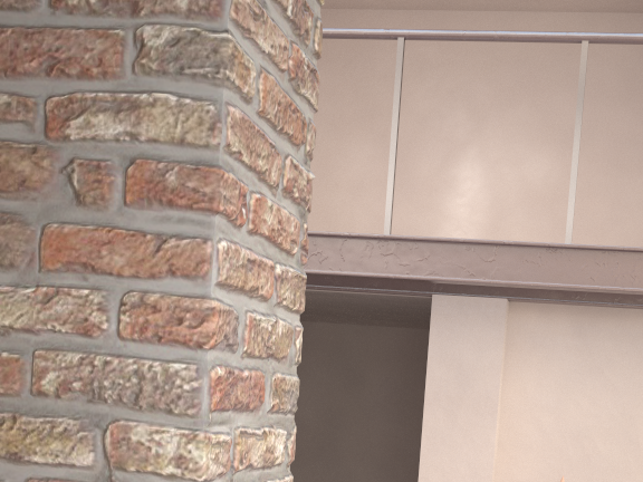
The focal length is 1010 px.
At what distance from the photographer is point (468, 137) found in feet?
24.9

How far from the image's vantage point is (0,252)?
1319 mm

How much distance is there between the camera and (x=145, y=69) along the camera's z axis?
51.5 inches

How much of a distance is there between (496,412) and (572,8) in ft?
11.3

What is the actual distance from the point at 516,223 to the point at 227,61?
6.29 metres

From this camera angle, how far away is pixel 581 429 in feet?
17.4

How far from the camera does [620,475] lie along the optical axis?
17.1ft

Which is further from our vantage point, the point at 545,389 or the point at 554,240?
the point at 554,240

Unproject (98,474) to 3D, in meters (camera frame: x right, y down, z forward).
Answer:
(-0.28, 0.29, 1.25)

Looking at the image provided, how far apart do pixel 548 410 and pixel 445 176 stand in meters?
2.62

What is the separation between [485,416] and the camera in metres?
5.26

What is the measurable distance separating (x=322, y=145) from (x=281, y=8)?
638 centimetres

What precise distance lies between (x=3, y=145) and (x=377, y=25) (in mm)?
6752

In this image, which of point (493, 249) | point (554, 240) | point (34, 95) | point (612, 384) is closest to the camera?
point (34, 95)

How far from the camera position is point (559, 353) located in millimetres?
5397

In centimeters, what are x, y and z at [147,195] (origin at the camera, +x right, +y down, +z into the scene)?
(-21, -5, 128)

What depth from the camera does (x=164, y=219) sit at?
1.28 meters

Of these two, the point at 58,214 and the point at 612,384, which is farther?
the point at 612,384

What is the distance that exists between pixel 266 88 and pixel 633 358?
4.31 metres

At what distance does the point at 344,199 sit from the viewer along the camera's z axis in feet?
25.4

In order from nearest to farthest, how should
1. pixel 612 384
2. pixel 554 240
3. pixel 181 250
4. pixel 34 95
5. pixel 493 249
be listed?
pixel 181 250, pixel 34 95, pixel 493 249, pixel 612 384, pixel 554 240

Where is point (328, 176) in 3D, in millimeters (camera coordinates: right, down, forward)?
(62, -452, 7807)
